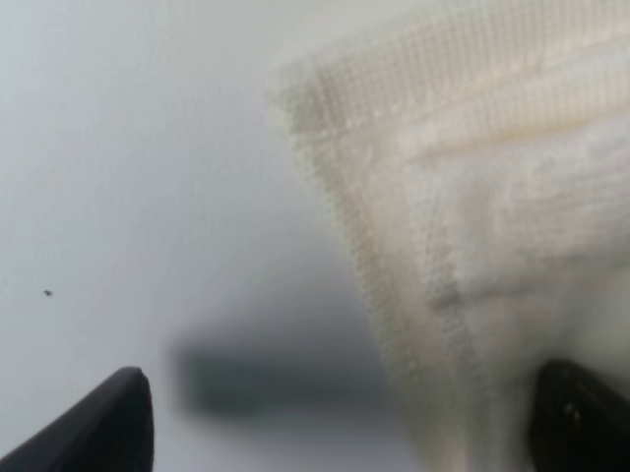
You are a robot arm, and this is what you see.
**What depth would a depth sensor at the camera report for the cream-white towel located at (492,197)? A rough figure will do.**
108 mm

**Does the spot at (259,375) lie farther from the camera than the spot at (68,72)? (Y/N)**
Y

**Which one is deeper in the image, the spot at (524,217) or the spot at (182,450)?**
the spot at (182,450)

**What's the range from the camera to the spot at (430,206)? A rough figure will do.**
110 mm

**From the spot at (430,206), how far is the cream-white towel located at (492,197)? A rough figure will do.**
11 mm

